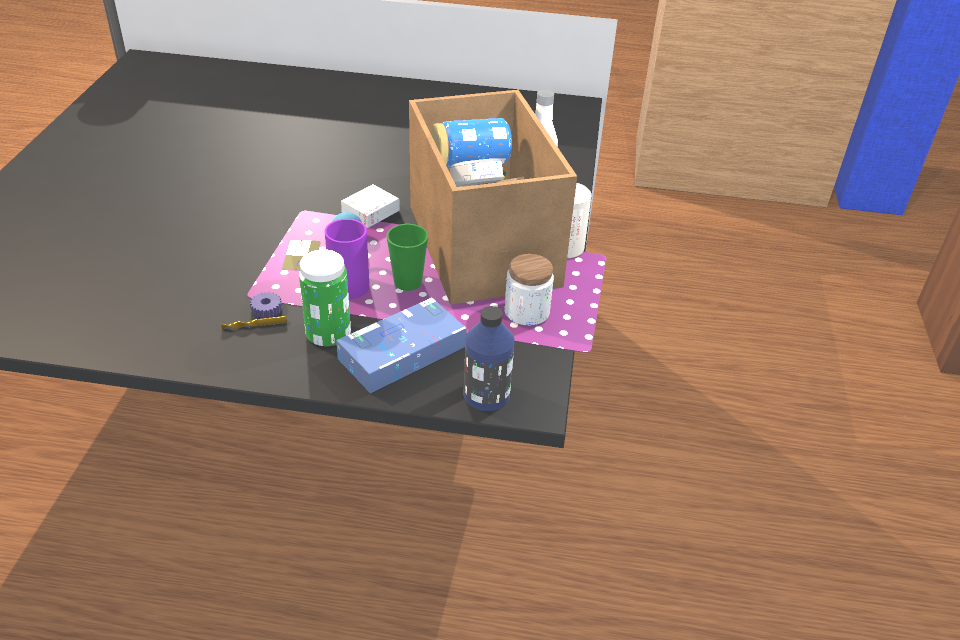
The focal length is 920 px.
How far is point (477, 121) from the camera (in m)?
1.573
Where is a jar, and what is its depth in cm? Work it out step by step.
Position in the image: (473, 140)
Edge pixels: (436, 145), (511, 139)
Span in pixels = √((511 - 436)² + (145 - 139)²) = 75 px
True span ≈ 13.0 cm
Distance from the camera = focal length × true span / span in pixels = 920 × 13.0 / 75 = 159.5 cm
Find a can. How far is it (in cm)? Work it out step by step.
Position in the image: (476, 172)
Edge pixels: (451, 176), (501, 168)
Span in pixels = √((501 - 451)² + (176 - 168)²) = 51 px
True span ≈ 8.2 cm
Distance from the camera = focal length × true span / span in pixels = 920 × 8.2 / 51 = 147.9 cm
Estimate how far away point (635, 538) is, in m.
1.922
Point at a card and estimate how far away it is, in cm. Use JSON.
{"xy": [297, 252], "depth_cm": 161.0}
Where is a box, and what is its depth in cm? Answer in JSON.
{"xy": [371, 205], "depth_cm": 168.3}
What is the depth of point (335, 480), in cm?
201.0
